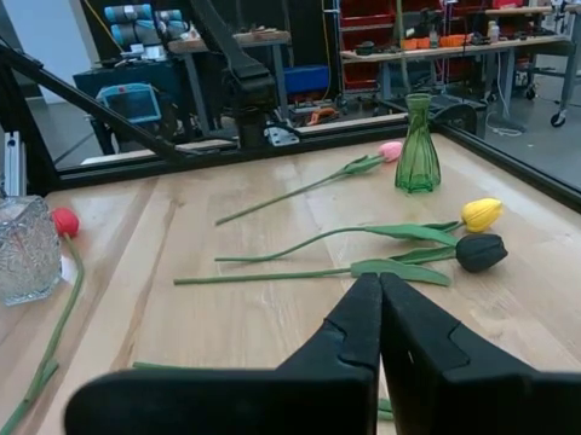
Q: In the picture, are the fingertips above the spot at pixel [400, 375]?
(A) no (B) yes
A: B
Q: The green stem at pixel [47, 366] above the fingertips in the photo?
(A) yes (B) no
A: B
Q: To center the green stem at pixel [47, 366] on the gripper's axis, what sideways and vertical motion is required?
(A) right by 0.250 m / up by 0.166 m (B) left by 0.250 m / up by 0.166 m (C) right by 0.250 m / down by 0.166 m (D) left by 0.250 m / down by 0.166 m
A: D
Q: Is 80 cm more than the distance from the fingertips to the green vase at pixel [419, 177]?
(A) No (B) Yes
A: B
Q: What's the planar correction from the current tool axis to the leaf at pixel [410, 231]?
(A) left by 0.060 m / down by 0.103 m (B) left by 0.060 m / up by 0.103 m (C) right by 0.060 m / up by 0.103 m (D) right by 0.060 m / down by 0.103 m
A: D
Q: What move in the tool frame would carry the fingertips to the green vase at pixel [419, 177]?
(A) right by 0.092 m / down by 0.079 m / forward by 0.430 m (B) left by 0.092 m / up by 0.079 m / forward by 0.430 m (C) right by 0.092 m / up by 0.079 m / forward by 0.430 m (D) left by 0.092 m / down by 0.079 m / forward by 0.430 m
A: A
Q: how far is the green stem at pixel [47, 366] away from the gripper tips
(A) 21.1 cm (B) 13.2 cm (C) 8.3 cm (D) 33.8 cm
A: D
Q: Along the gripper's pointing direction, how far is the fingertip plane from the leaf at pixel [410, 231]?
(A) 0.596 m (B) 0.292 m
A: B
